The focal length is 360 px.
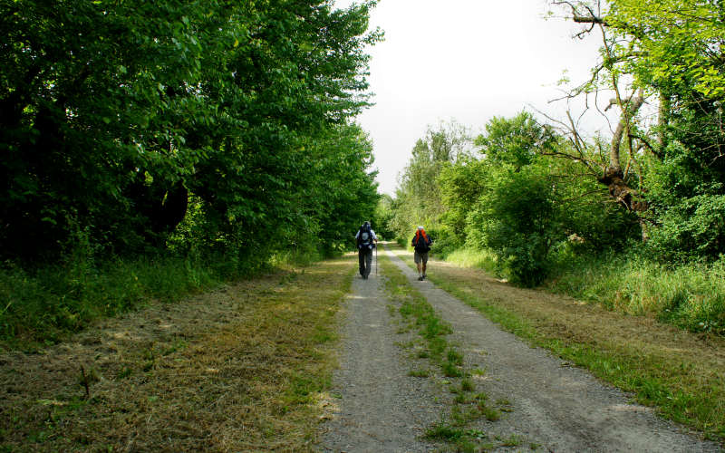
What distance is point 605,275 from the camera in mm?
10484

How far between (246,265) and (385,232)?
203 ft

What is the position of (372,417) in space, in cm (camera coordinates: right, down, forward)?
(9, 182, 341)

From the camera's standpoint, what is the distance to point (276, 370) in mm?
4469

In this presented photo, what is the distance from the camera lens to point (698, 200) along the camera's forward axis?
9648 mm

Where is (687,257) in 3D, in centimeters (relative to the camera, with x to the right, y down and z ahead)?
(898, 86, 987)

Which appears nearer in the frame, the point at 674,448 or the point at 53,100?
the point at 674,448

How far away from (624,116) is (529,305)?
8876 millimetres

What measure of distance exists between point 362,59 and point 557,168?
9077 mm

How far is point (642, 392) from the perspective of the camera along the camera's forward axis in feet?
12.6

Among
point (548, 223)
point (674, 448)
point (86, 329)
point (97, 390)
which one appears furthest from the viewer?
point (548, 223)

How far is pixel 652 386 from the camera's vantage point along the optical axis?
395cm

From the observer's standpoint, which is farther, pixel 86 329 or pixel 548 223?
pixel 548 223

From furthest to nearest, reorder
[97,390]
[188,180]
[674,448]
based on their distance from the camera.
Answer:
[188,180], [97,390], [674,448]

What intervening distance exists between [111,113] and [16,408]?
408 cm

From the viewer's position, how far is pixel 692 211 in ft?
33.1

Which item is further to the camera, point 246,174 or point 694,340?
point 246,174

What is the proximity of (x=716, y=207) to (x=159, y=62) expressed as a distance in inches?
507

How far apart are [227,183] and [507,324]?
762cm

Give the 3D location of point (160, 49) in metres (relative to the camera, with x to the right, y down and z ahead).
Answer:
(-2.95, -2.59, 5.22)

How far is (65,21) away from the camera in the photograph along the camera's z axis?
4992 millimetres

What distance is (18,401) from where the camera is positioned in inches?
127

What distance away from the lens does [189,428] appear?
304 cm
